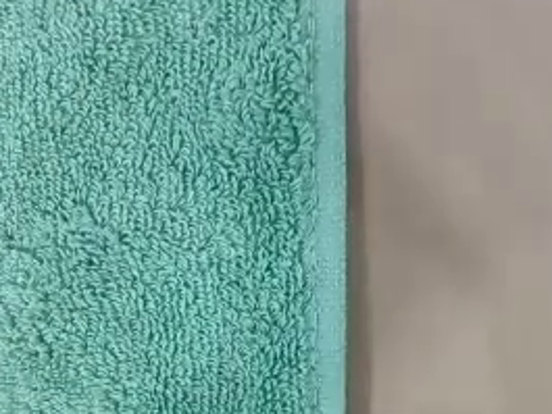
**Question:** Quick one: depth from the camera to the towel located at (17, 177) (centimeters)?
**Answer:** Around 14.6 centimeters.

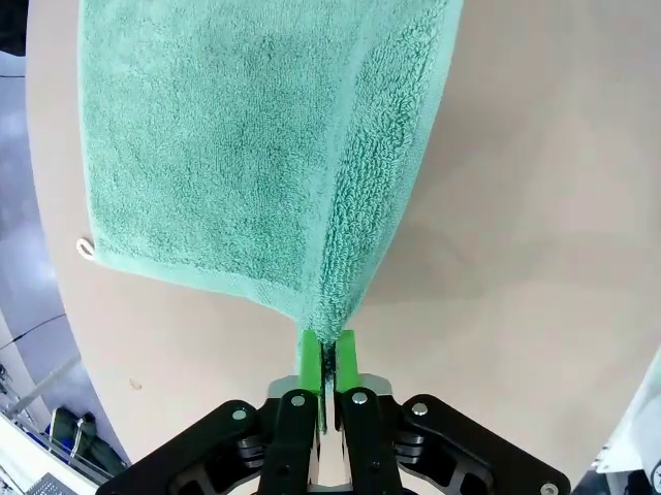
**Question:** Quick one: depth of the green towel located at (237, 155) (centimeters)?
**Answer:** Around 23.7 centimeters.

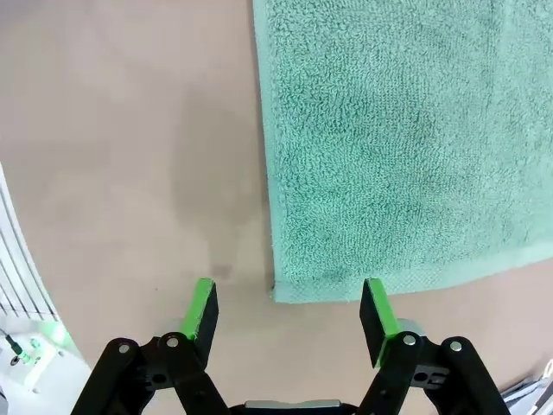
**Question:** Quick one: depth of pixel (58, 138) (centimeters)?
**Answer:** Around 12.4 centimeters.

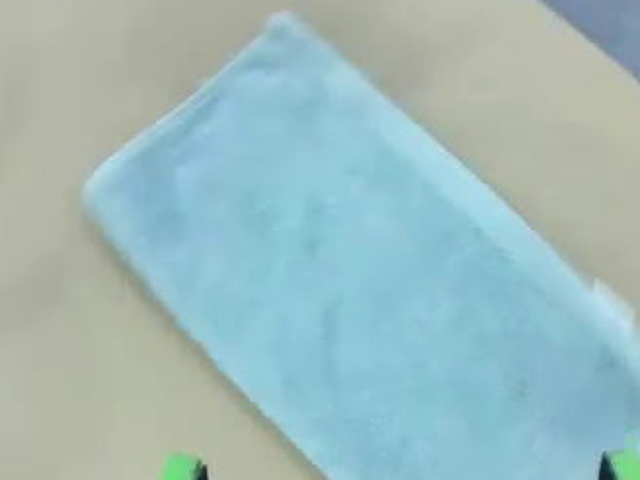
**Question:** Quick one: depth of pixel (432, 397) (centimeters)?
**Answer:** Around 37.2 centimeters.

